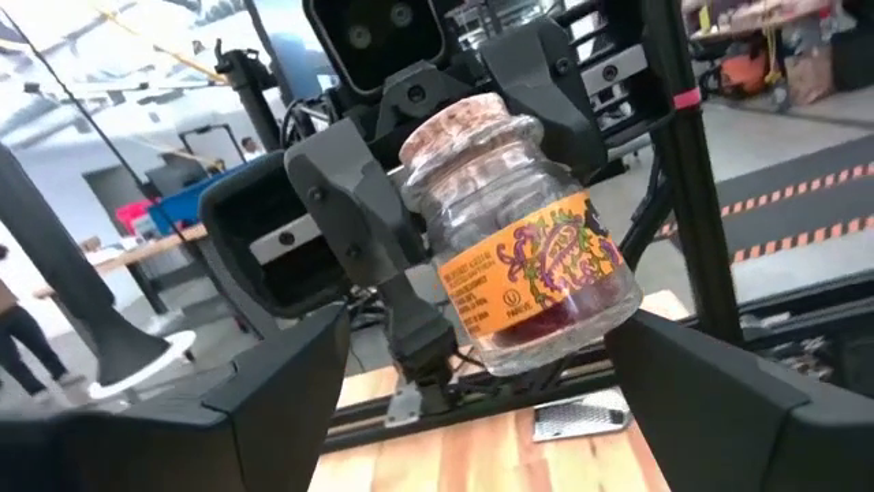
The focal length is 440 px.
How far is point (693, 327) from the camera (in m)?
0.571
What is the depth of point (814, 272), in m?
1.733
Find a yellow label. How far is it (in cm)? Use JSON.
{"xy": [551, 253], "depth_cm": 9.4}
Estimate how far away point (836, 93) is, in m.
3.654
